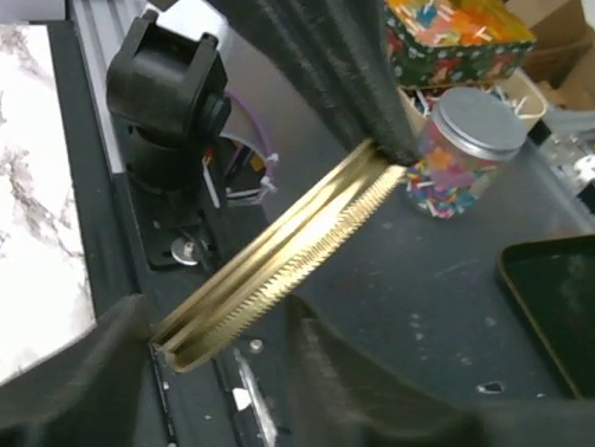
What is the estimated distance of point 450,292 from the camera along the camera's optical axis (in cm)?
51.0

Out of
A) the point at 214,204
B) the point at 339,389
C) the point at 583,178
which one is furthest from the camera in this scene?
the point at 583,178

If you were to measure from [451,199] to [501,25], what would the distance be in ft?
0.837

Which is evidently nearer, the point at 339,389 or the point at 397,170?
the point at 339,389

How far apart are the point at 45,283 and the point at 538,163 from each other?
572mm

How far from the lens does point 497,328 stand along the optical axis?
1.637 ft

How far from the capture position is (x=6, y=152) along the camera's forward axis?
46.3 cm

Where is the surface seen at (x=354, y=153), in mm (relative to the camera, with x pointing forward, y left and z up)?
(125, -13, 16)

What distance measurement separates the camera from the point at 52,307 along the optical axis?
38.7cm

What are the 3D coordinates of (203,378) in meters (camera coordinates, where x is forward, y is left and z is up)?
(0.390, 0.069, -0.113)

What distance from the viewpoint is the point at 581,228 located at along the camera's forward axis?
2.056 ft

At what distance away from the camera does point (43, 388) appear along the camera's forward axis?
8.0 cm

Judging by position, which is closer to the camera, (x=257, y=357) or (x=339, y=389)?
(x=339, y=389)

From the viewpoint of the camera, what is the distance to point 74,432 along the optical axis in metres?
0.072

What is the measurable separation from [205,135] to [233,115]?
17.9 centimetres

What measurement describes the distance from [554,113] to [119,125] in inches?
20.57

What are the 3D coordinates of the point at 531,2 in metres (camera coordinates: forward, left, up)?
(1.983, -0.809, 0.768)

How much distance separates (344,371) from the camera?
0.090 metres

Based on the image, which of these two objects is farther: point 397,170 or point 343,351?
point 397,170

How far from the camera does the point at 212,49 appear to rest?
38.0cm

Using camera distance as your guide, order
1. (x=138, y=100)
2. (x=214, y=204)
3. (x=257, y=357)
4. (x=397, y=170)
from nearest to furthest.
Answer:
(x=397, y=170), (x=138, y=100), (x=257, y=357), (x=214, y=204)

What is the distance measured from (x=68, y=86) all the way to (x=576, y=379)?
55.0cm

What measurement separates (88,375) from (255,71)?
588mm
